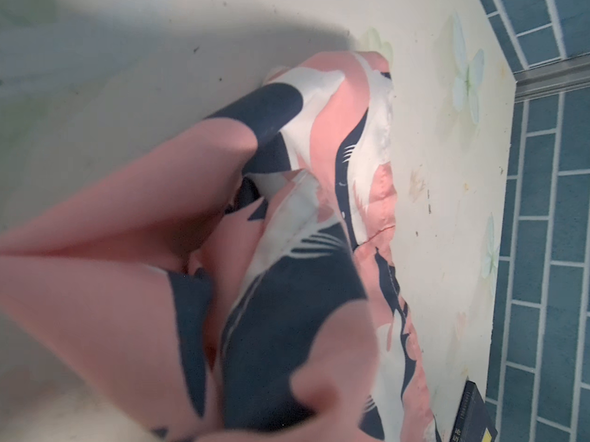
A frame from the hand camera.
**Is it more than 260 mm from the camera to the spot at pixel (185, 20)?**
No

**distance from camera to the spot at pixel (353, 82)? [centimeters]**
Depth: 14.5 cm.

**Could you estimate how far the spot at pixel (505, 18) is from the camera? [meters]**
Looks like 0.427 m.

